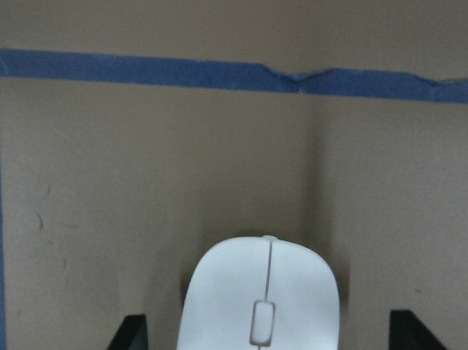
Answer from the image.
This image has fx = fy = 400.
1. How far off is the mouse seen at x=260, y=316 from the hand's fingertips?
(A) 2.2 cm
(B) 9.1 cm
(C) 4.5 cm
A
